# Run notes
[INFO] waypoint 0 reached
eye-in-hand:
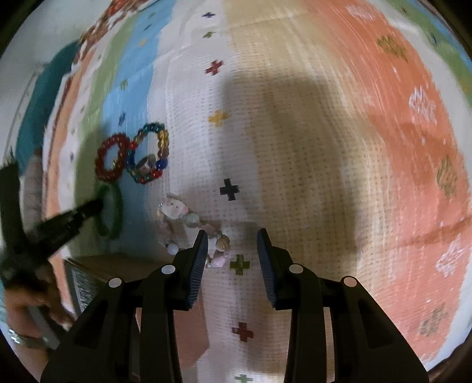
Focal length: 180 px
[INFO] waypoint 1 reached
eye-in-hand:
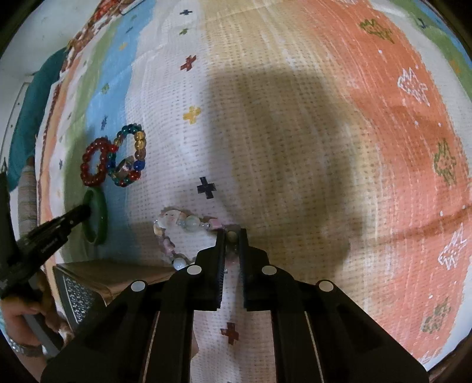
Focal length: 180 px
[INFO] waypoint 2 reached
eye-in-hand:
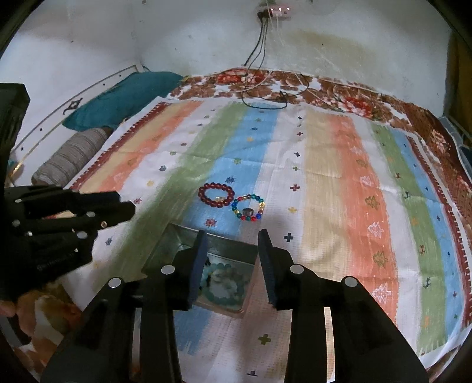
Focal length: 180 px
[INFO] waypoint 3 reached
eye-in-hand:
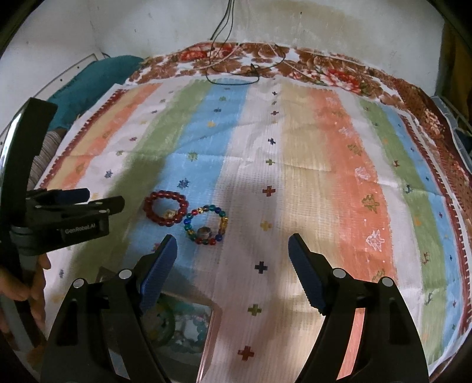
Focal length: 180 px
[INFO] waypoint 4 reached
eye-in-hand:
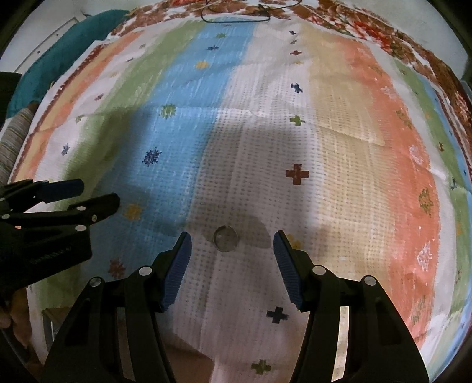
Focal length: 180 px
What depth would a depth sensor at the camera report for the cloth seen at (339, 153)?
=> 15.2 cm.
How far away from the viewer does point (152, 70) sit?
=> 22.8 cm.
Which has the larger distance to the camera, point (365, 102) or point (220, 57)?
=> Point (220, 57).
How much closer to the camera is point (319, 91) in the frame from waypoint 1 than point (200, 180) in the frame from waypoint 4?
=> 5.6 cm.
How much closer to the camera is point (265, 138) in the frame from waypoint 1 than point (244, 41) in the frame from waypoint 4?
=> 13.8 cm.
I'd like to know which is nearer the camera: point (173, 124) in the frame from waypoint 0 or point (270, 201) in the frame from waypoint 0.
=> Point (270, 201) in the frame from waypoint 0.
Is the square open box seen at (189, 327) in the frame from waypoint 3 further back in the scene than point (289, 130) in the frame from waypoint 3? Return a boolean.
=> False
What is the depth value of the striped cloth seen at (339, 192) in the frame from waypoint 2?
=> 34.7 cm.
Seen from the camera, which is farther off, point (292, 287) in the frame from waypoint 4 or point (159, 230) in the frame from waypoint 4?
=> Point (159, 230) in the frame from waypoint 4.
